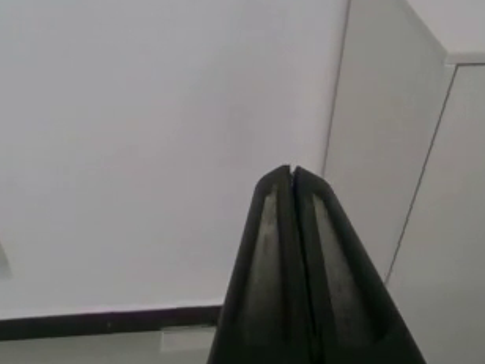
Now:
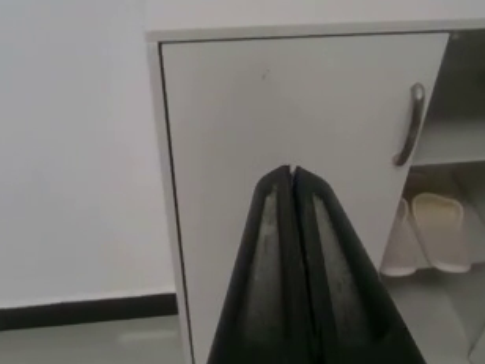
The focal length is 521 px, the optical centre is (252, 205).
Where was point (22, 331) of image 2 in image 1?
[141, 333]
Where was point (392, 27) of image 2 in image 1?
out of view
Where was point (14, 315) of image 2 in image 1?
[137, 318]
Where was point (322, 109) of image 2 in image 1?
out of view
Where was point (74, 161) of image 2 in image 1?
[229, 169]
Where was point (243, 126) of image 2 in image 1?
out of view
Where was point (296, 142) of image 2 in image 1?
out of view
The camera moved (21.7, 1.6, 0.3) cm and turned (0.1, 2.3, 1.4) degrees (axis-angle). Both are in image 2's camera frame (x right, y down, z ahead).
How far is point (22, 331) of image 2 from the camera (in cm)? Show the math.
Same point in image 1: (141, 333)
Lens distortion: small
Without the rotation = (141, 333) rotated by (-0.1, -2.3, -1.4) degrees = (122, 338)
Parallax in x = 122 - 22 = 100 px
Pixels from centre = 122 - 252 = -130 px
Depth = (focal length * move right - pixels from centre * move ahead) / parallax = (521 * 21.7 - (-130) * 0.3) / 100 = (11305.7 - (-39)) / 100 = 11344.7 / 100 = 113.4 cm
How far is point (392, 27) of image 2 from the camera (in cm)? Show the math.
Same point in image 1: out of view, so can't triangulate
Depth ~ 43.7 cm
